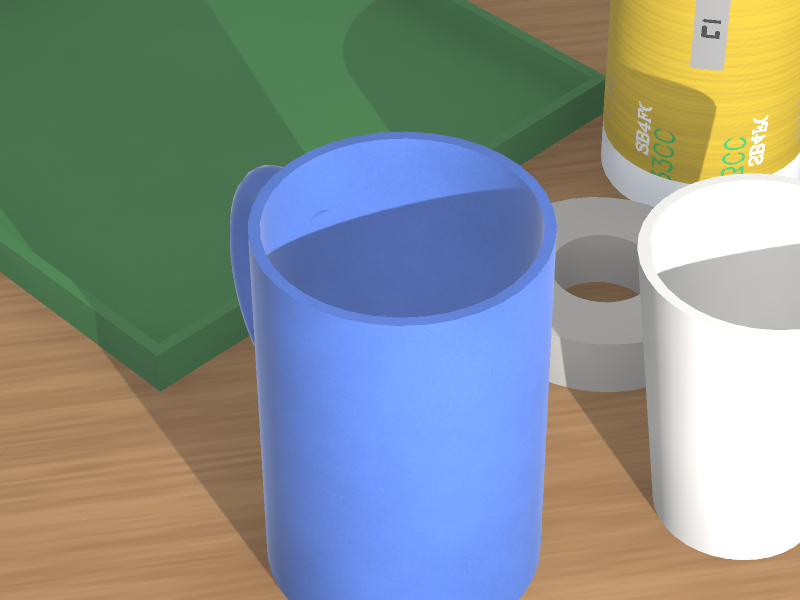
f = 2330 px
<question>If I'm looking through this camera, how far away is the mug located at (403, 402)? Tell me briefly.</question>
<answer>562 mm, roughly.</answer>
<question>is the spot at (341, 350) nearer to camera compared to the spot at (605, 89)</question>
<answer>yes</answer>
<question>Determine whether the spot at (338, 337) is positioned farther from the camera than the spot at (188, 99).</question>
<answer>no</answer>
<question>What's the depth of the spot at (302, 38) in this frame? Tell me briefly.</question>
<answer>Around 832 mm.</answer>
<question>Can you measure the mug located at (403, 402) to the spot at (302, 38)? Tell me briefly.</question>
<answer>Straight line: 297 mm.</answer>
